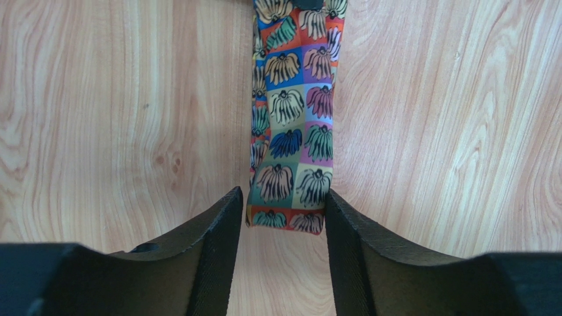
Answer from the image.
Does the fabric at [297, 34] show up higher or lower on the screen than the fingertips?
higher

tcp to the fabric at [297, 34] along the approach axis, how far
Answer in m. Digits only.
0.062

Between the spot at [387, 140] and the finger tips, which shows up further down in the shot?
the finger tips

